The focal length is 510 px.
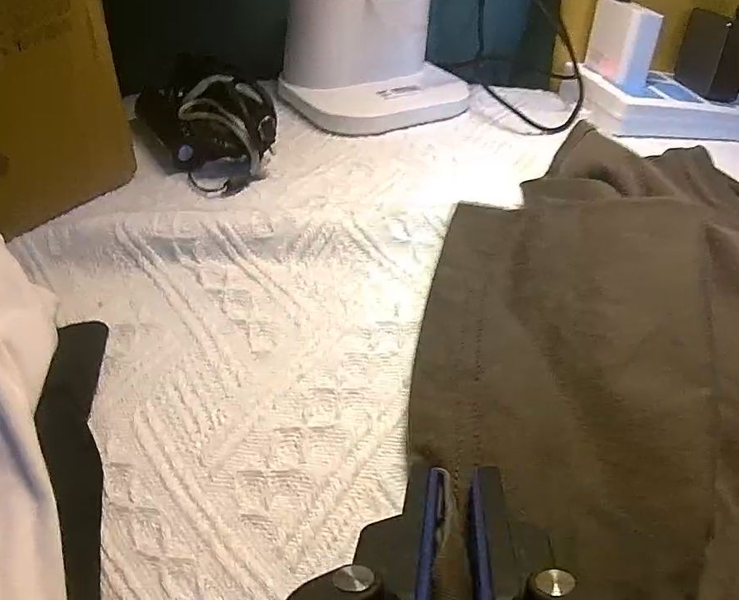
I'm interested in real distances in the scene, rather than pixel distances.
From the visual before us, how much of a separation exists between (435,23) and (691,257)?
0.799 feet

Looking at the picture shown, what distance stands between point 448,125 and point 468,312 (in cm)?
15.3

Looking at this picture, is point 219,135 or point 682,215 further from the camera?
point 219,135

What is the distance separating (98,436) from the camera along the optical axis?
135 millimetres

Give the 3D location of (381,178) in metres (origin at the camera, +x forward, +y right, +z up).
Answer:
(0.230, 0.004, 0.056)

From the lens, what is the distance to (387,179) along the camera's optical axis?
230 mm

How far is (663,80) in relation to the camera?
0.997ft

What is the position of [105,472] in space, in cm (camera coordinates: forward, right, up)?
(12.7, -7.8, -4.6)

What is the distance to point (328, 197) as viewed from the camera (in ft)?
0.71

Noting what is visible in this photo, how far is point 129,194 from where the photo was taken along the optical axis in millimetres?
224

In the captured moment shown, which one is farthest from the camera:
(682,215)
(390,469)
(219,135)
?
(219,135)

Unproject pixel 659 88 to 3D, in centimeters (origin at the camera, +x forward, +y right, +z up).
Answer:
(28.7, 19.1, 15.3)

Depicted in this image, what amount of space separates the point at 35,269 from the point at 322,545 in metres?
0.16

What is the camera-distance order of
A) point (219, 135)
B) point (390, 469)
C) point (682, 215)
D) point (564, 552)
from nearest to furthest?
point (564, 552) → point (390, 469) → point (682, 215) → point (219, 135)

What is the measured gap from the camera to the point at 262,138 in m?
0.22

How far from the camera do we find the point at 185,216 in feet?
0.62

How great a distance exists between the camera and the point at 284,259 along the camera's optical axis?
187 millimetres

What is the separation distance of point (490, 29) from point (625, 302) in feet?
0.82

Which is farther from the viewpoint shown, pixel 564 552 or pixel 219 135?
pixel 219 135

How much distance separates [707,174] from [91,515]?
0.32m

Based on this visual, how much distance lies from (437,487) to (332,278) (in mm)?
96

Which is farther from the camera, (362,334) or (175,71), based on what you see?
(175,71)

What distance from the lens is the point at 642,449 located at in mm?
115
